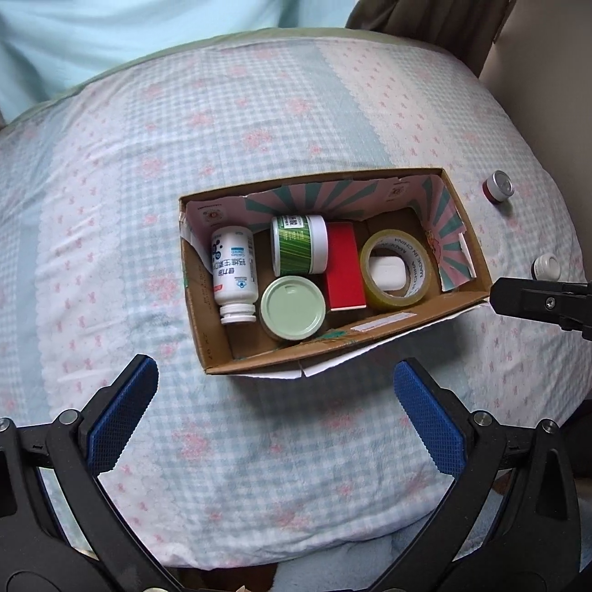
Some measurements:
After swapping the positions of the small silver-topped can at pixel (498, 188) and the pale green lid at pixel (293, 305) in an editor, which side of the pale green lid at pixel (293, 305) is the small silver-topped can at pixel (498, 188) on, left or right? Left.
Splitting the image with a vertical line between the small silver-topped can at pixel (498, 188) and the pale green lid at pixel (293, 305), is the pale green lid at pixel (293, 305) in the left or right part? Left.
